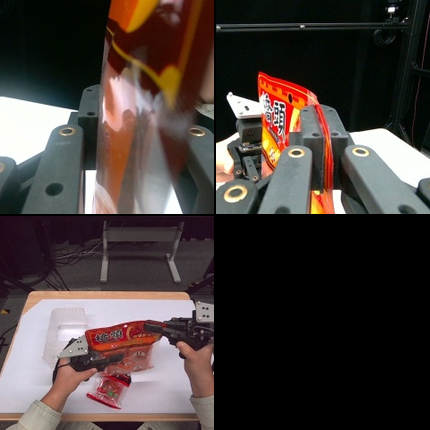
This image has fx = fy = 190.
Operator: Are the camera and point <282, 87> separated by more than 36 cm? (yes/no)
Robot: no
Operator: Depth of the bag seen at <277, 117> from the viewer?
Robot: Maybe 16.8 cm.
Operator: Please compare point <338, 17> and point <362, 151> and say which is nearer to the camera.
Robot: point <362, 151>
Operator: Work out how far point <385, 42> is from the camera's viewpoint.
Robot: Approximately 146.1 cm.
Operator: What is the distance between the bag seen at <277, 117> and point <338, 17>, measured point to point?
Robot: Close to 127.6 cm.
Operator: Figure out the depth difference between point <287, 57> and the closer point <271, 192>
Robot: It's 117.7 cm deeper.
